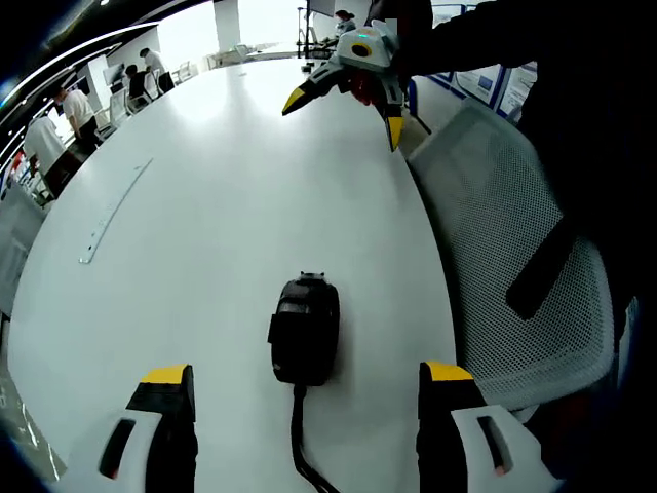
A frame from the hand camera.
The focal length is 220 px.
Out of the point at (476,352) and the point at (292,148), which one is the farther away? the point at (292,148)
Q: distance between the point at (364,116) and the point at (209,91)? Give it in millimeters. 737 mm
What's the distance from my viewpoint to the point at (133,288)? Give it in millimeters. 227 mm
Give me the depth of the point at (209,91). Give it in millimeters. 668 mm
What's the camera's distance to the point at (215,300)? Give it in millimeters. 229 mm
